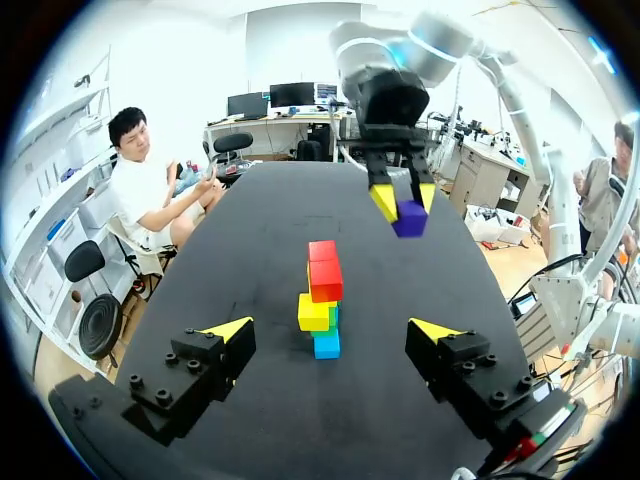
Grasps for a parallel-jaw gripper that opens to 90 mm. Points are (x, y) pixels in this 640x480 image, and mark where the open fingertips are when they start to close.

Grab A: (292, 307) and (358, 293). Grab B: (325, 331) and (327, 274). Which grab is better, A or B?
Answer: A

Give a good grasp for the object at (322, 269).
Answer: [[300, 282], [346, 279]]

